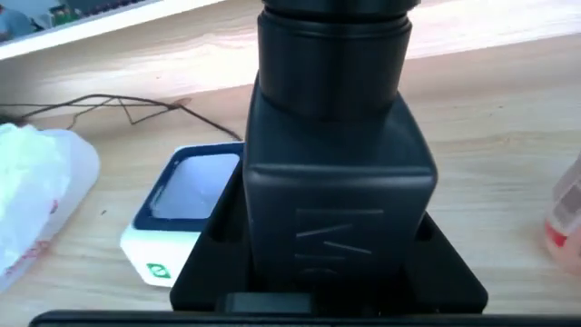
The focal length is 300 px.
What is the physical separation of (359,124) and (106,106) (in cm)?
71.4

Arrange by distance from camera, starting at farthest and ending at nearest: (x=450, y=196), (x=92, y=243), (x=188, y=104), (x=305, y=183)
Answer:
(x=188, y=104)
(x=92, y=243)
(x=450, y=196)
(x=305, y=183)

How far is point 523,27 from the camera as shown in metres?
0.40

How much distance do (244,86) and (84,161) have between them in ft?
0.90

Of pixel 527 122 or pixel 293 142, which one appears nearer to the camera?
pixel 293 142

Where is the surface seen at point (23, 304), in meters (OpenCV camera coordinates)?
(-0.260, 0.137, 0.284)

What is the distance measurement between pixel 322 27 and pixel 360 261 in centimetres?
5.1

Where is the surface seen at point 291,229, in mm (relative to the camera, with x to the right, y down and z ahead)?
(0, 14, 64)

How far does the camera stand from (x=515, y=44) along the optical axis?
0.40m

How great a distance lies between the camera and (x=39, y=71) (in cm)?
63.3

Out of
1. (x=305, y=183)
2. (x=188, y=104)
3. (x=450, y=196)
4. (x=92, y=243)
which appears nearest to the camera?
(x=305, y=183)

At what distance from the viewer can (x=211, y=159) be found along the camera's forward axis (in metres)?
0.25

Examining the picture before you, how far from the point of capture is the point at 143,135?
0.48 meters

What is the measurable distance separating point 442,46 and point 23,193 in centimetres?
55.4

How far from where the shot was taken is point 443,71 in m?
0.40

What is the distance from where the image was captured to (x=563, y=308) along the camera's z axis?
0.17 m

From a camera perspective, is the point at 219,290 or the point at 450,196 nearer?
the point at 219,290

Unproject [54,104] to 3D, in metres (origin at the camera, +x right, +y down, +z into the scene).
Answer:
(-0.558, -0.141, 0.686)

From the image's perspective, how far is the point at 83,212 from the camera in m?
0.36

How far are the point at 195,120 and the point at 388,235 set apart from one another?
17.84 inches

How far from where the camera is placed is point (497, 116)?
1.005ft

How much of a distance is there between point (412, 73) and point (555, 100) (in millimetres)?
163

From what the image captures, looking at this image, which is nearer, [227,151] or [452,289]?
[452,289]
